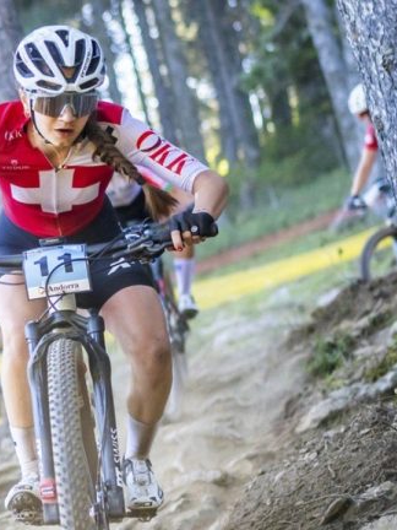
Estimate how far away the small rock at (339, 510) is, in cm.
389.5
